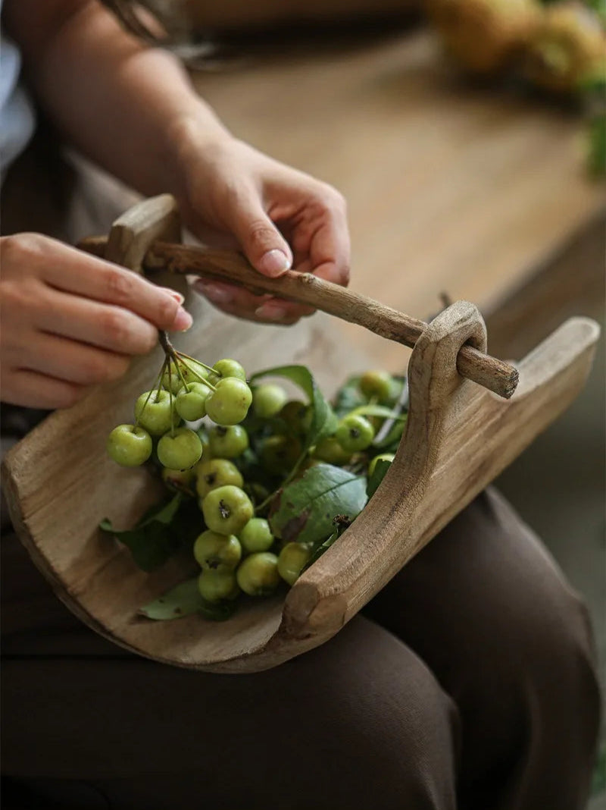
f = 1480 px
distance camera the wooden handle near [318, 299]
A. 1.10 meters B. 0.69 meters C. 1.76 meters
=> B
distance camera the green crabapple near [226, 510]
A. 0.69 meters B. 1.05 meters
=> A
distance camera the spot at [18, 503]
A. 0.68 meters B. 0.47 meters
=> A
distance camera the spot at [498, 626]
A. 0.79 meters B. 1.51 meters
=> A
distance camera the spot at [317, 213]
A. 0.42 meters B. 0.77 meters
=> B
